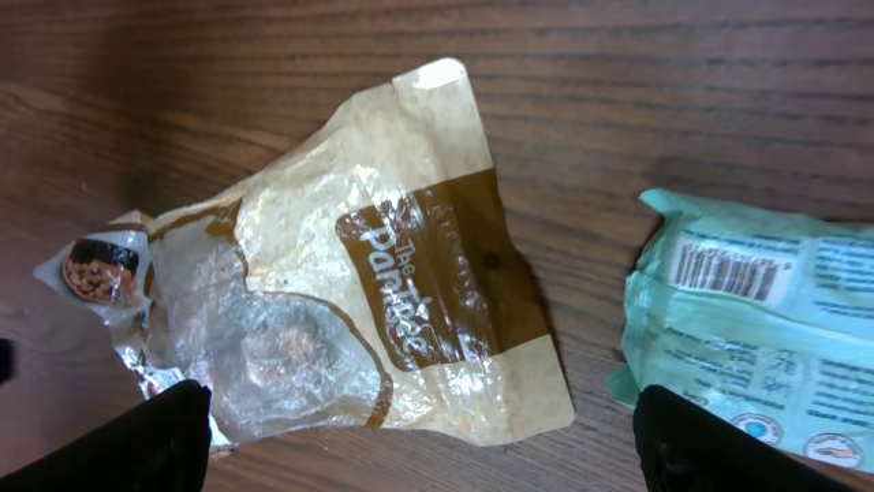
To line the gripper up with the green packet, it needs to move 9.3 cm to the right.
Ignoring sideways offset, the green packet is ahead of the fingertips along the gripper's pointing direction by 3.6 cm.
